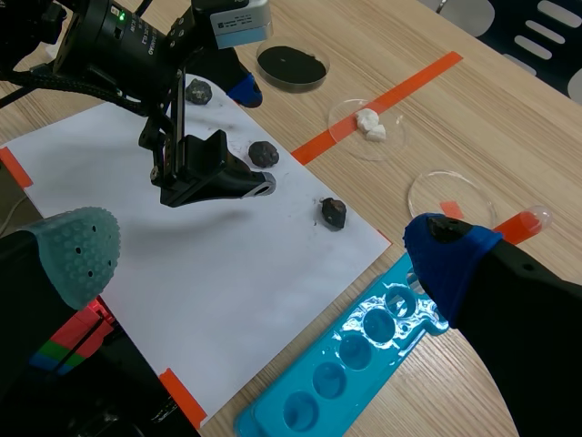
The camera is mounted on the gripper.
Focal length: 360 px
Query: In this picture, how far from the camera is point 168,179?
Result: 23.1 cm
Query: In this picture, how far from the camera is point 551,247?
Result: 35.9 cm
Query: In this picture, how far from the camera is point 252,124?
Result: 37.5 cm
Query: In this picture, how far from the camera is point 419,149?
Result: 39.8 cm
